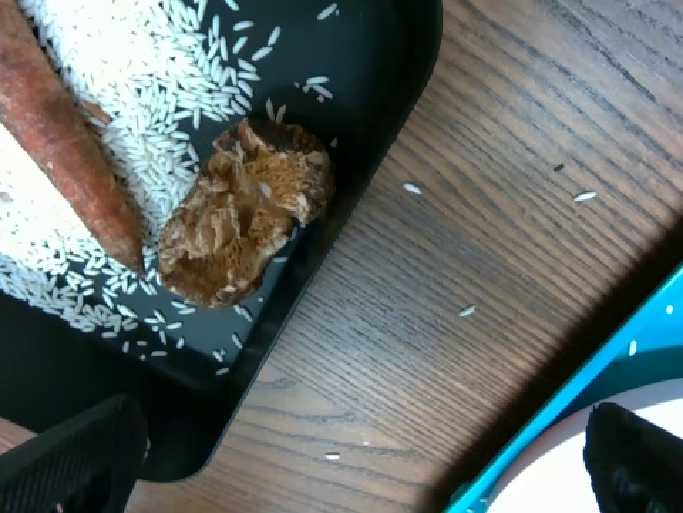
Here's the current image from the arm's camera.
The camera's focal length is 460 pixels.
Which way, and how far, should the hand shift sideways to be centered on the black tray at [0, 354]?
A) left 14 centimetres
B) right 14 centimetres
Answer: A)
Looking at this photo, what's the depth of the black tray at [0, 354]?
A) 9 centimetres
B) 12 centimetres
C) 17 centimetres
D) 25 centimetres
Answer: C)
